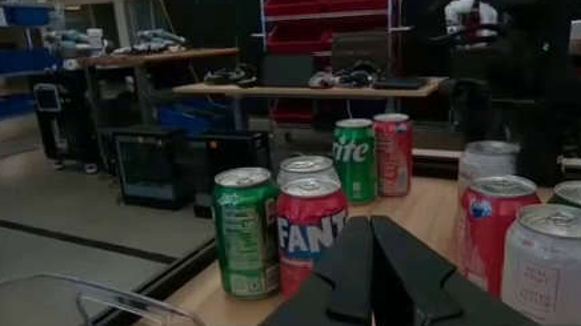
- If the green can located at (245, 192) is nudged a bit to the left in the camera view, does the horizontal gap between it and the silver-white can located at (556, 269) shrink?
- no
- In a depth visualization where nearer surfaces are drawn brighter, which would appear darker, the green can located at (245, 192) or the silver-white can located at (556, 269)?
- the green can
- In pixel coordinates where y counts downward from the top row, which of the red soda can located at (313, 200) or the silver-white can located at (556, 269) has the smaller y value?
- the red soda can
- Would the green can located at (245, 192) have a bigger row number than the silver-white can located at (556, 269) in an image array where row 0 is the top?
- no
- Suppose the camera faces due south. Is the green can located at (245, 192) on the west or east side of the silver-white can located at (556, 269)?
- east
